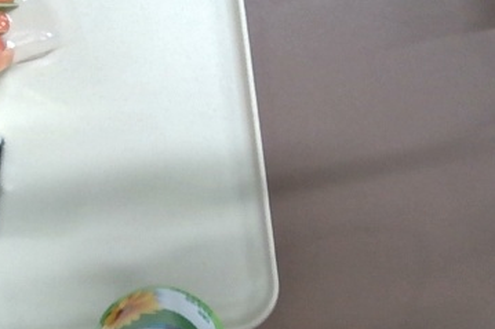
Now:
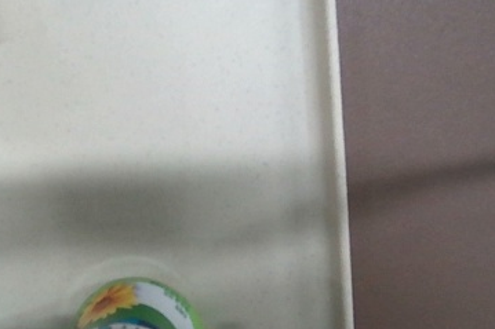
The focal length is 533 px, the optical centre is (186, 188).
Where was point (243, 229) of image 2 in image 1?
[204, 148]
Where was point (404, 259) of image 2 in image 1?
[297, 162]
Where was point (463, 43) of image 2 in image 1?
[322, 36]
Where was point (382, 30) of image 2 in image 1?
[276, 31]
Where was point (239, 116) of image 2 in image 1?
[198, 83]
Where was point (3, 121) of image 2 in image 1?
[63, 93]
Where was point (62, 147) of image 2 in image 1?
[98, 107]
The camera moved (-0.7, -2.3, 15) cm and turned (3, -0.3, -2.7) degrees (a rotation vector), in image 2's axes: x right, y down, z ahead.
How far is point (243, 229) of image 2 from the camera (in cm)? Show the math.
In image 1: (204, 148)
Lens distortion: small
Without the rotation = (204, 148) rotated by (-3, 0.3, 2.7) degrees = (208, 177)
Disparity in y = 177 - 229 = -52 px
Pixels from centre = 177 - 188 = -11 px
Depth = (focal length × move down - pixels from centre × move ahead) / disparity = (533 × (-2.3) - (-11) × 15) / (-52) = (-1225.9 - (-165)) / (-52) = -1060.9 / (-52) = 20.4 cm
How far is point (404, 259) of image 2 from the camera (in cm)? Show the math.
In image 1: (297, 162)
Lens distortion: small
Without the rotation = (297, 162) rotated by (-3, 0.3, 2.7) degrees = (300, 195)
Disparity in x = 300 - 404 = -104 px
Pixels from centre = 300 - 186 = 114 px
Depth = (focal length × move right - pixels from centre × move ahead) / disparity = (533 × (-0.7) - 114 × 15) / (-104) = (-373.1 - 1710) / (-104) = -2083.1 / (-104) = 20.0 cm
